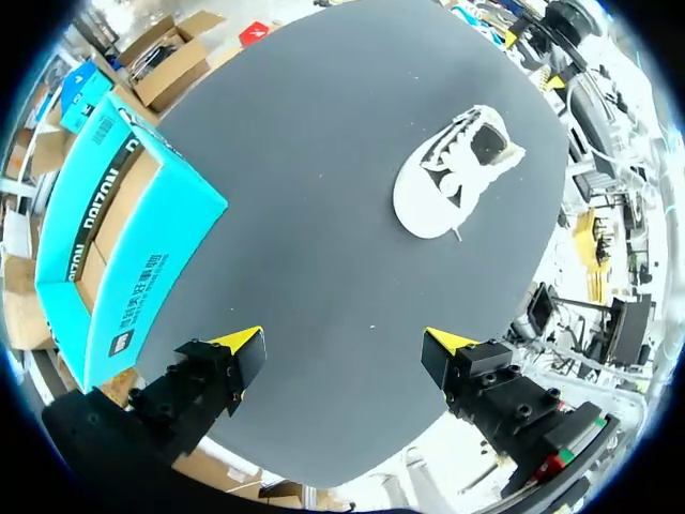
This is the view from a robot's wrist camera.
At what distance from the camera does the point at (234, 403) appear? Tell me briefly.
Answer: About 6.8 cm from the camera.
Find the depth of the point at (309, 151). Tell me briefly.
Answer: Roughly 27.1 cm from the viewpoint.
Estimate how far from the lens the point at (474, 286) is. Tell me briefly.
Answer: About 29.8 cm from the camera.
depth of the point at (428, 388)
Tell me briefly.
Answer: Depth: 28.9 cm.
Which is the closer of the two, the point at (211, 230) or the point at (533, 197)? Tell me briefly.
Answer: The point at (211, 230) is nearer the lens.
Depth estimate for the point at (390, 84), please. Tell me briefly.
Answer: It's roughly 28.6 cm from the lens.
